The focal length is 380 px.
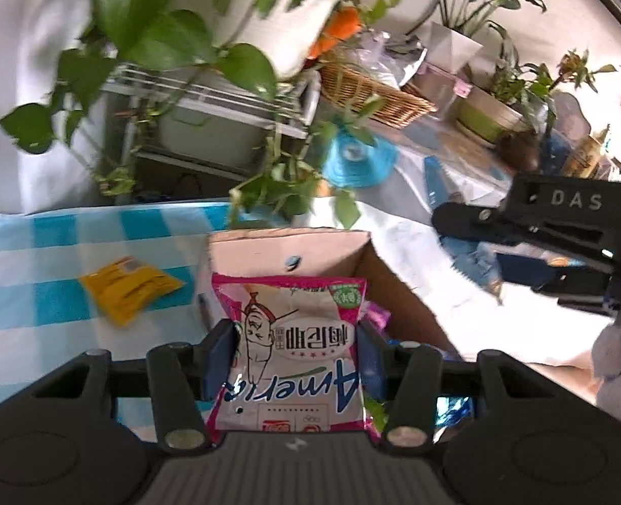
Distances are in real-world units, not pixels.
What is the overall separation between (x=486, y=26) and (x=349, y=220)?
1.725 feet

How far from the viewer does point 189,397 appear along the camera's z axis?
0.244 feet

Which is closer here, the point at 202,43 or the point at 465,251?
the point at 465,251

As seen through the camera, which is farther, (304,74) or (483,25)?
(483,25)

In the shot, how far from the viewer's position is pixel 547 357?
90.0 centimetres

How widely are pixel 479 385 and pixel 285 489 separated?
0.06 metres

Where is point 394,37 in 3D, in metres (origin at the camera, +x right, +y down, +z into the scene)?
(0.175, -0.434, 0.666)

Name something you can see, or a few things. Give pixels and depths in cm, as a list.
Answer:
- blue checked tablecloth [22,263]: 29.5 cm
- open cardboard box [381,273]: 40.0 cm

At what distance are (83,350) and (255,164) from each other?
1.538 ft

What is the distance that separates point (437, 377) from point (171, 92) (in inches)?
13.37

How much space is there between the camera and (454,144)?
2.063 ft

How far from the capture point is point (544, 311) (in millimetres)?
749

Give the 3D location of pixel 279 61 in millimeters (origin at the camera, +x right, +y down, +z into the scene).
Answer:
(-32, -204, 366)

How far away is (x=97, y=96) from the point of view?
27.7cm

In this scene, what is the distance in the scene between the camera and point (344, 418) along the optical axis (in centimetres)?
12.8

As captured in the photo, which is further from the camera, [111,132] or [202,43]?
[111,132]

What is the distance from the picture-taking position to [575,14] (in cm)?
59.8

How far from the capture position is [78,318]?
0.28m
